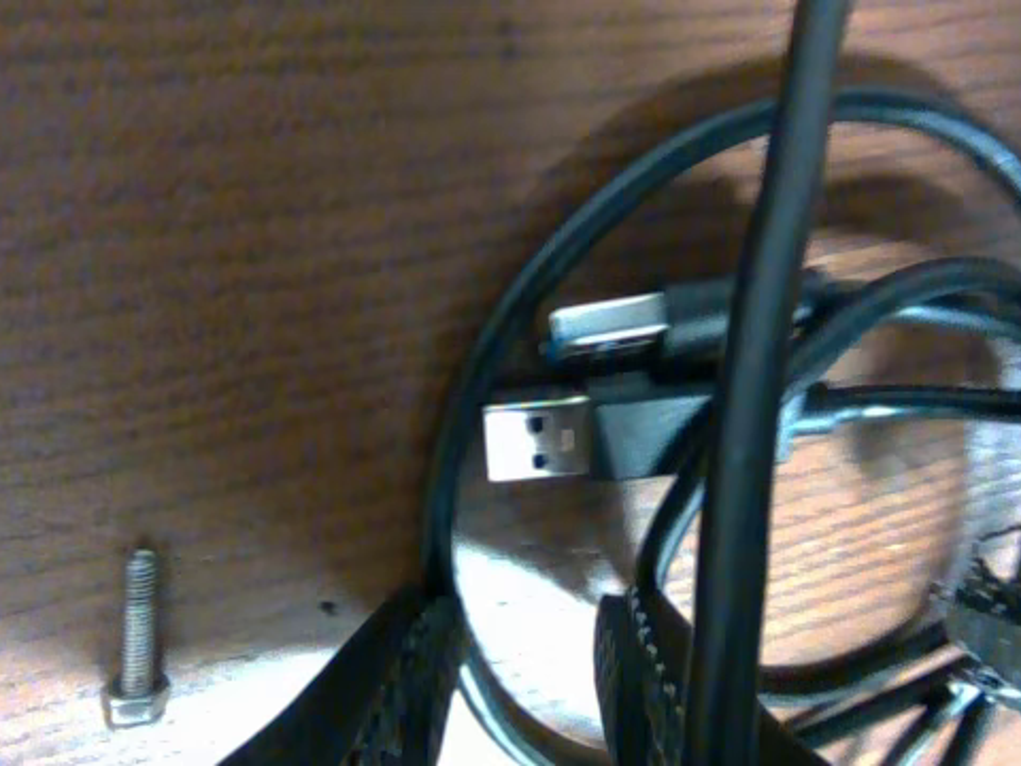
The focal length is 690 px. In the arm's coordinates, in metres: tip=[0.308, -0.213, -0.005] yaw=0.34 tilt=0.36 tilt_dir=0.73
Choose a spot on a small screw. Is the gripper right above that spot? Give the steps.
Small screw: at (135, 692)
Going straight down, the gripper lands at: (507, 602)
Offset right in the picture ≈ -0.050 m
Offset up in the picture ≈ -0.004 m
Picture right, in the arm's axes = (cos(yaw), sin(yaw)) = (cos(0.34), sin(0.34)) = (0.943, 0.333)
Picture up, in the arm's axes = (-sin(yaw), cos(yaw)) = (-0.333, 0.943)
Move = offset right × picture right + offset up × picture up = -0.050 × (0.943, 0.333) + (-0.004) × (-0.333, 0.943) = (-0.046, -0.020) m
New position = tip + move = (0.308, -0.213) + (-0.046, -0.020) = (0.262, -0.233) m
Length of the move = √((-0.046)² + (-0.020)²) = 0.050 m
Lined up (within 0.02 m)? 0.050 ≥ 0.02, so no
